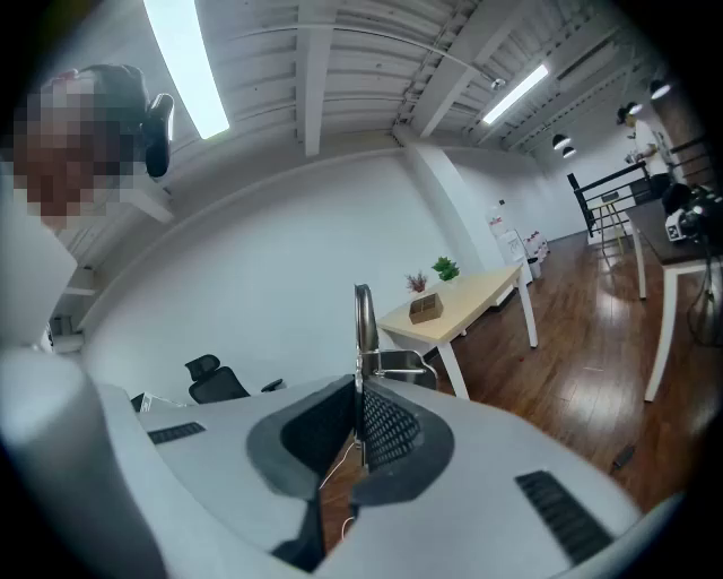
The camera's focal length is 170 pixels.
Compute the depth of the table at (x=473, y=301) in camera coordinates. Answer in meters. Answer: 0.90 m.
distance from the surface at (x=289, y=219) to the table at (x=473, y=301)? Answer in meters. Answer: 1.71 m.
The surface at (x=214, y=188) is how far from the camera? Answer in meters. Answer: 1.30 m.
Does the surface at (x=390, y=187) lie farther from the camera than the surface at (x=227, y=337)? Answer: Yes.
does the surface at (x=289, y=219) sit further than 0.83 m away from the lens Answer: Yes.
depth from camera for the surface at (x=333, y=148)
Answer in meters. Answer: 1.65 m.
